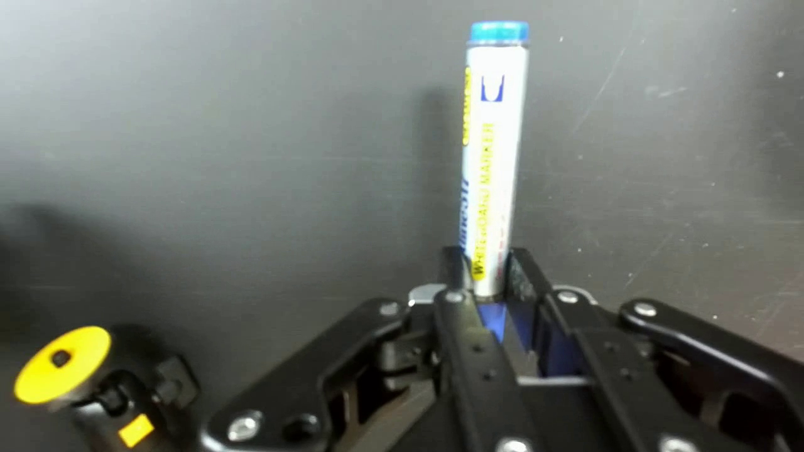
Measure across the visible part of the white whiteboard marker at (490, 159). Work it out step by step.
Real size ≈ 1.8 cm
Endpoints: (462, 158), (517, 161)
Size in pixels = √((517 − 462)² + (161 − 158)²) = 55 px
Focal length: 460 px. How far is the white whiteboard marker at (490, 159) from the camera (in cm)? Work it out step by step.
Distance = focal length × real size / size in pixels = 460 × 1.8 / 55 = 15.1 cm
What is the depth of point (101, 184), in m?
0.196
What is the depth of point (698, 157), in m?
0.209
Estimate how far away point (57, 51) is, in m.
0.180
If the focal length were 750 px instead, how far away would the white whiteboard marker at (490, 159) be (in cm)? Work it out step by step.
Distance = focal length × real size / size in pixels = 750 × 1.8 / 55 = 24.5 cm
